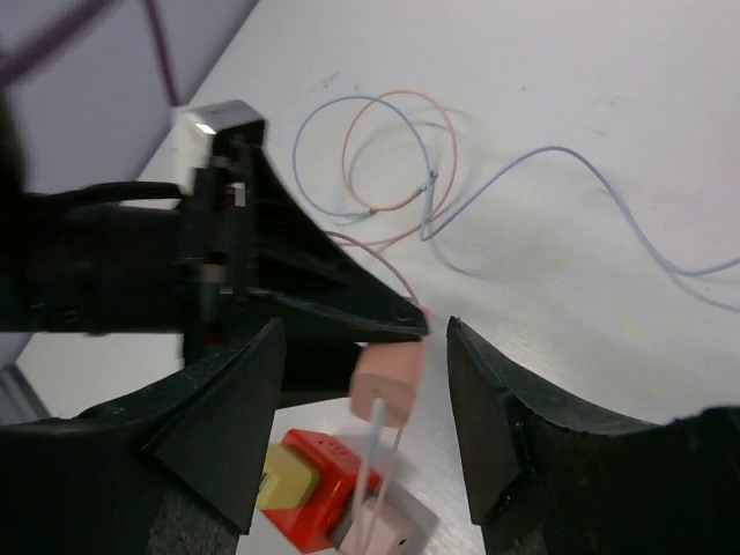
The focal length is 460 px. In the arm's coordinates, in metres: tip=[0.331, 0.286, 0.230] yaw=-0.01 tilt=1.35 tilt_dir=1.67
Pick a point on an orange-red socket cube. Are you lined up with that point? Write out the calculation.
Orange-red socket cube: pixel (306, 525)
Spot straight below the gripper: (415, 364)
Offset right in the image ≈ -0.125 m
Offset up in the image ≈ -0.068 m
Image right, in the arm's axes = (cos(yaw), sin(yaw)) = (cos(-0.01), sin(-0.01)) = (1.000, -0.010)
Image up, in the arm's axes = (-sin(yaw), cos(yaw)) = (0.010, 1.000)
Move = offset right × image right + offset up × image up = -0.125 × (1.000, -0.010) + (-0.068) × (0.010, 1.000) = (-0.126, -0.067) m
Target = tip + move = (0.331, 0.286) + (-0.126, -0.067) = (0.205, 0.219) m
Distance to move = √((-0.126)² + (-0.067)²) = 0.143 m
Lined up (within 0.02 m)? 0.143 ≥ 0.02, so no
